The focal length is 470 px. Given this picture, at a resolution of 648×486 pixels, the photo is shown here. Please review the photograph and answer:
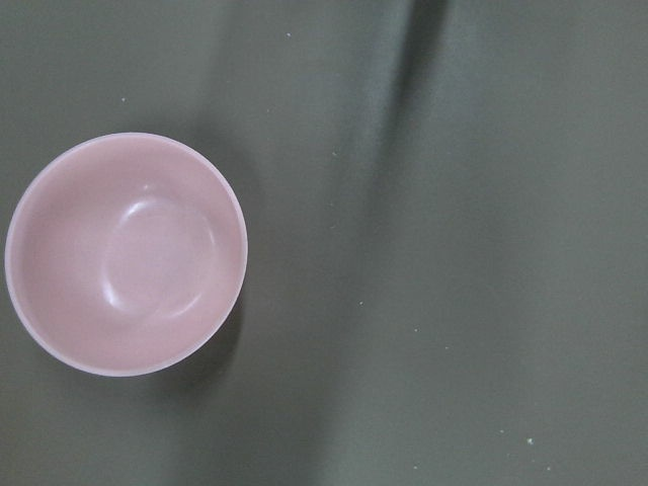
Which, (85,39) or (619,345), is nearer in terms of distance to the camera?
(619,345)

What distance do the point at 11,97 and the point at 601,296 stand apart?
424mm

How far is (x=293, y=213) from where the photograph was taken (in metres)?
0.32

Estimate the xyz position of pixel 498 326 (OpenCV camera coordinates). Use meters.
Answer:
(0.113, 0.055, 0.304)

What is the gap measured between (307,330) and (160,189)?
13.3cm

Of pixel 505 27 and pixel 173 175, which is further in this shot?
pixel 505 27

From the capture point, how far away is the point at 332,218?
314mm

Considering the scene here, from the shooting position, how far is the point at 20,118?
0.33m

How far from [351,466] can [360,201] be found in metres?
0.17

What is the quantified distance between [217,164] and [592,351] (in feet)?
0.91

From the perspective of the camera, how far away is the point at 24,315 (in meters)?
0.26

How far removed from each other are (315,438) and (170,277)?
14.0cm

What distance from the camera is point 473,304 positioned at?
0.31 m

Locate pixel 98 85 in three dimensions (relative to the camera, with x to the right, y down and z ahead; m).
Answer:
(-0.159, -0.109, 0.328)

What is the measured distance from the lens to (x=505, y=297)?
0.31 metres

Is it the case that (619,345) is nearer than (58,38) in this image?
Yes

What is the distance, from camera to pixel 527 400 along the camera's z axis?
29.9cm

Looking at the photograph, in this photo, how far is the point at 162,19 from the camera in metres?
0.33

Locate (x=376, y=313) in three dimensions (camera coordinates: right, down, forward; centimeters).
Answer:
(3.3, 4.7, 30.7)

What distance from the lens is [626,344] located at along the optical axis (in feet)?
0.99

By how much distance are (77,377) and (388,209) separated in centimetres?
23.3
